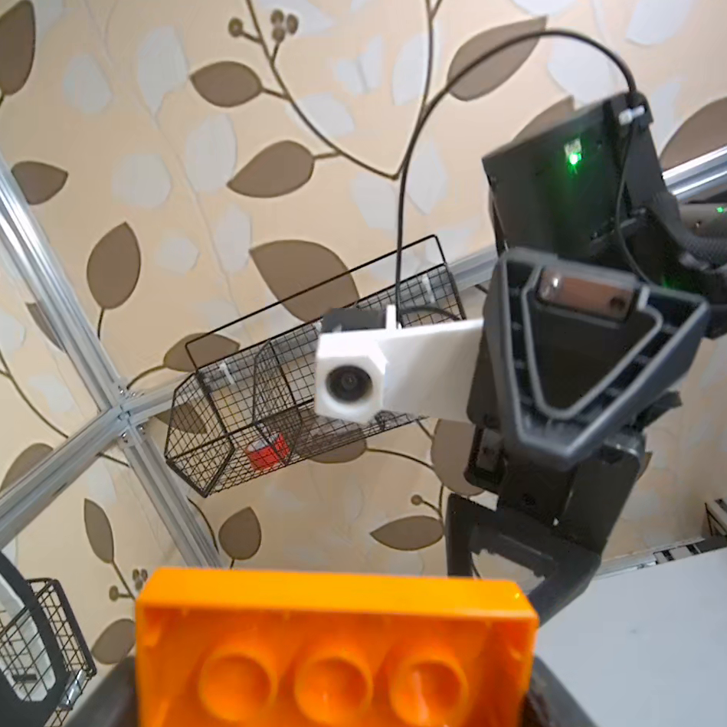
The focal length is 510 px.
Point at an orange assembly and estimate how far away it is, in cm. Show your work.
Pixel: (304, 676)
Endpoints: (136, 673), (526, 687)
Apparent size = √((526 − 136)² + (687 − 673)²) = 390 px
Physical size ≈ 5.9 cm
Depth = focal length × physical size ÷ apparent size = 510 × 5.9 ÷ 390 = 7.7 cm
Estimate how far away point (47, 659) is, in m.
0.368
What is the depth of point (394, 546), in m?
0.785
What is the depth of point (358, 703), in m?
0.077
